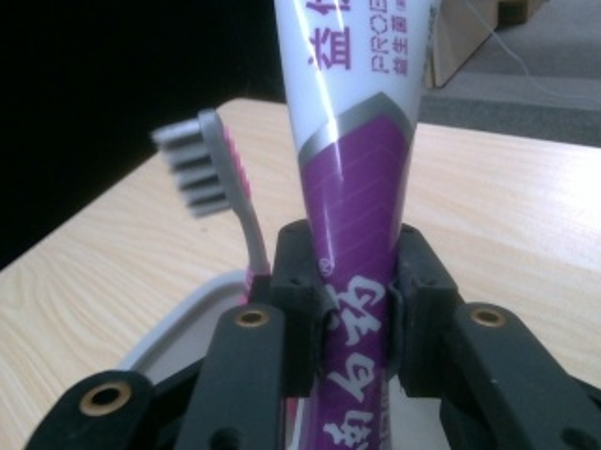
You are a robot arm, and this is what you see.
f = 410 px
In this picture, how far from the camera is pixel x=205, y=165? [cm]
The z-distance from the camera to pixel x=205, y=165 is 10.3 cm.

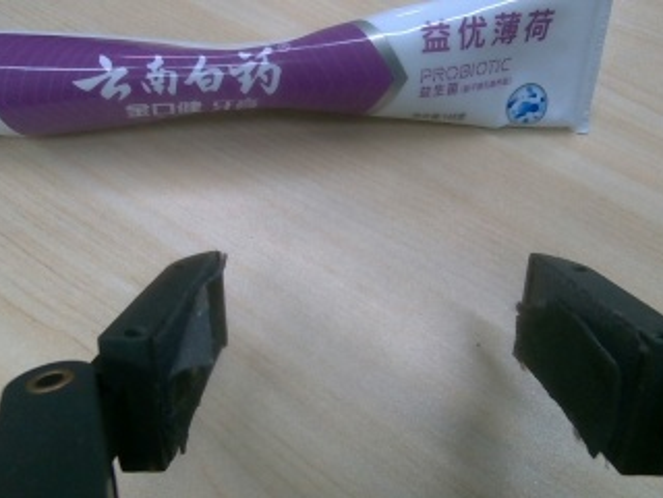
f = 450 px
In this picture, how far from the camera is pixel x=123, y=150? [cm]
The z-distance from the camera to pixel x=123, y=150 is 14.2 cm.

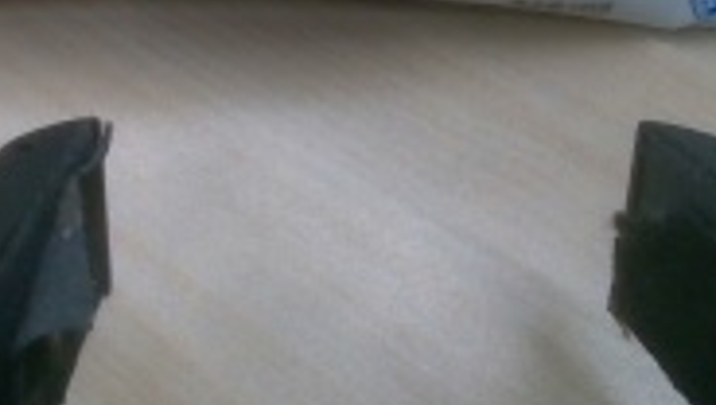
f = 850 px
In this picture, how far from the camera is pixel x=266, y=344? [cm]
The z-distance from the camera to pixel x=266, y=344 is 12.3 cm.

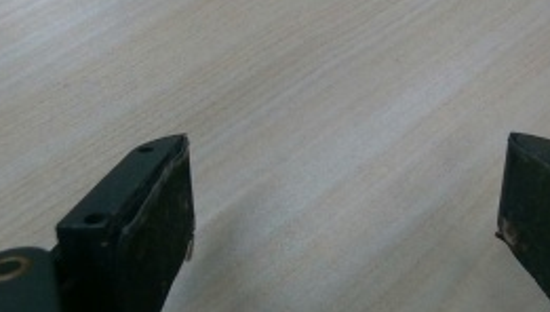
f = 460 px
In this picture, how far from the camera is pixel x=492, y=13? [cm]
The z-distance from the camera to pixel x=492, y=13 is 14.2 cm.

